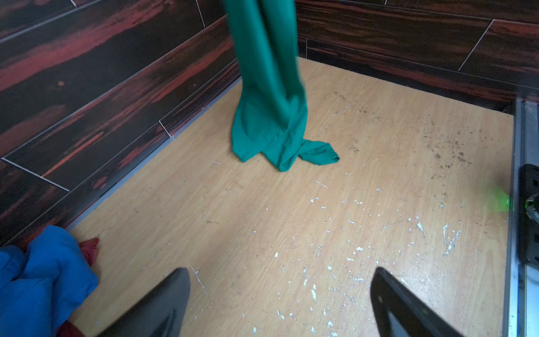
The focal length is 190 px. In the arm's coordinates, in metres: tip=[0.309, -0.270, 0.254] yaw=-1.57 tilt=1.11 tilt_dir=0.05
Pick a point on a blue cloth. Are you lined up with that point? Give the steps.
Blue cloth: at (55, 282)
Going straight down, the gripper lands at: (286, 305)
Error right in the image: about -0.365 m
Error up in the image: about 0.031 m
Image right, in the arm's axes = (cos(yaw), sin(yaw)) = (cos(-1.57), sin(-1.57)) = (0.001, -1.000)
Image up, in the arm's axes = (-sin(yaw), cos(yaw)) = (1.000, 0.001)
Move = error right * image right + error up * image up = -0.365 * (0.001, -1.000) + 0.031 * (1.000, 0.001) = (0.031, 0.365) m
Goal = tip + move = (0.309, -0.270) + (0.031, 0.365) = (0.340, 0.095) m
Distance to move = sqrt(0.031^2 + 0.365^2) = 0.366 m
Lined up (within 0.02 m)? 0.366 >= 0.02, so no
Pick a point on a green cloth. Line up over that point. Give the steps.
Green cloth: at (276, 136)
Going straight down, the gripper lands at: (286, 305)
Error right in the image: about -0.005 m
Error up in the image: about 0.314 m
Image right, in the arm's axes = (cos(yaw), sin(yaw)) = (cos(-1.57), sin(-1.57)) = (0.001, -1.000)
Image up, in the arm's axes = (-sin(yaw), cos(yaw)) = (1.000, 0.001)
Move = error right * image right + error up * image up = -0.005 * (0.001, -1.000) + 0.314 * (1.000, 0.001) = (0.314, 0.005) m
Goal = tip + move = (0.309, -0.270) + (0.314, 0.005) = (0.623, -0.265) m
Distance to move = sqrt(0.314^2 + 0.005^2) = 0.314 m
Already lined up (within 0.02 m)? 0.314 >= 0.02, so no
